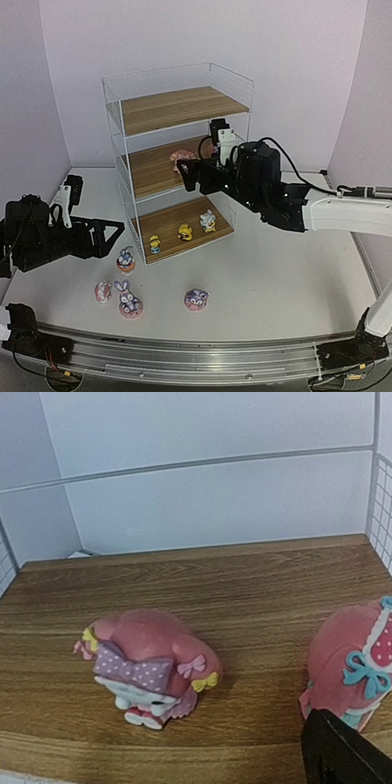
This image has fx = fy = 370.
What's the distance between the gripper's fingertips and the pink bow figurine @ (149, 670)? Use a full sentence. The pink bow figurine @ (149, 670) sits 3.5 centimetres from the gripper's fingertips.
